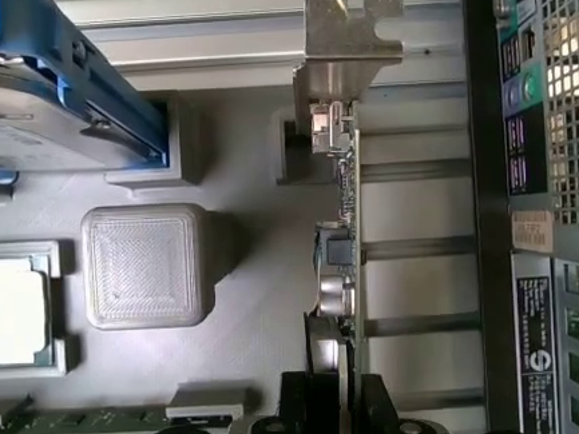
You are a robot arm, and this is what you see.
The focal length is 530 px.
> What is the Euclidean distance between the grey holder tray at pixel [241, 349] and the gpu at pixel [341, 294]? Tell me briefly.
About 0.128 m, straight-line.
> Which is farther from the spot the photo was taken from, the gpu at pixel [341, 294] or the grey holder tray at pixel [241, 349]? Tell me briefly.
Looks like the grey holder tray.
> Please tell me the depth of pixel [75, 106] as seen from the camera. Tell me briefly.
Roughly 0.139 m from the viewpoint.
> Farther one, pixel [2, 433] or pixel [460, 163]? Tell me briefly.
It would be pixel [460, 163].
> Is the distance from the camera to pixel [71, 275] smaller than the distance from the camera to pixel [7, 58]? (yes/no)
No.
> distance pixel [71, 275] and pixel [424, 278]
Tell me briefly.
Approximately 0.176 m.
